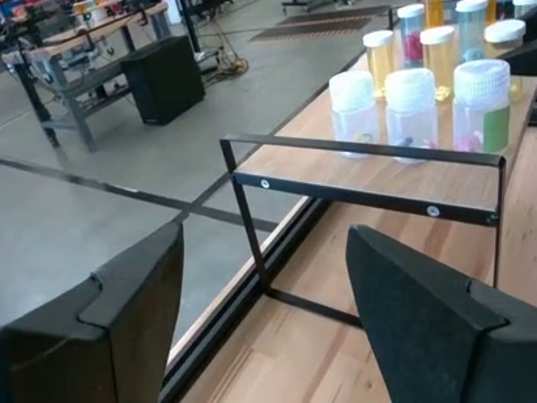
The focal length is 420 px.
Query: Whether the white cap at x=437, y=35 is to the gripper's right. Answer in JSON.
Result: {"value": true}
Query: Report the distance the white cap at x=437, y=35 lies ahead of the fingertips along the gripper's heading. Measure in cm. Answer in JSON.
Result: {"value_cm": 27.1}
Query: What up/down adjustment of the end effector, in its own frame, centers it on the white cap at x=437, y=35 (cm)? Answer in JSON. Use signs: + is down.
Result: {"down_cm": -4.1}
